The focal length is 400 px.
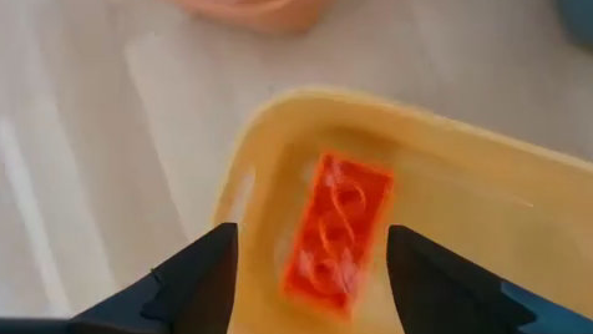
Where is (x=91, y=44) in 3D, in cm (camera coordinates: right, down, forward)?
(-13.1, -7.8, 25.0)

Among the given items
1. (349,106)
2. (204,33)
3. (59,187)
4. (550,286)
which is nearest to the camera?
(349,106)

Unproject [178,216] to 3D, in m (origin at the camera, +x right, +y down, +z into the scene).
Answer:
(-0.072, 0.030, 0.243)

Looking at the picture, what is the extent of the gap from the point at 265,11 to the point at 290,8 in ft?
0.045

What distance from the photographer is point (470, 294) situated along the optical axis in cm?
6.8

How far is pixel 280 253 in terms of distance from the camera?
0.663 feet

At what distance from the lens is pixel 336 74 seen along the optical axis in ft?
0.734

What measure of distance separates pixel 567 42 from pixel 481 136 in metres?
0.086

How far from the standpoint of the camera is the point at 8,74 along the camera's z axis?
24.6cm

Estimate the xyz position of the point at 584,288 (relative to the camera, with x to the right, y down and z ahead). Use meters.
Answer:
(0.128, 0.054, 0.182)

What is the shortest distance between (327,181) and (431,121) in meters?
0.054

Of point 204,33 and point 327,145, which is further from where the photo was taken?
point 204,33

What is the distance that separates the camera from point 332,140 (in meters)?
0.200

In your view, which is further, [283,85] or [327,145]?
[283,85]

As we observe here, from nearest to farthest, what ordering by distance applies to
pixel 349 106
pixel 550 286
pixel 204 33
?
1. pixel 349 106
2. pixel 550 286
3. pixel 204 33

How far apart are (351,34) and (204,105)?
3.72 inches

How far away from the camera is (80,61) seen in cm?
25.4

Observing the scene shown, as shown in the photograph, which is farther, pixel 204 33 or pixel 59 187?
pixel 59 187

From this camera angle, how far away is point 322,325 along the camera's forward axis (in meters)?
0.210

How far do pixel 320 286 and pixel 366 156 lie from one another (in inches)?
2.66

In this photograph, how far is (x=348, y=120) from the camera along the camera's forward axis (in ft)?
0.614

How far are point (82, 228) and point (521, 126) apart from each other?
0.869 ft

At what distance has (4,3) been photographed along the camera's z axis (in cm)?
24.3
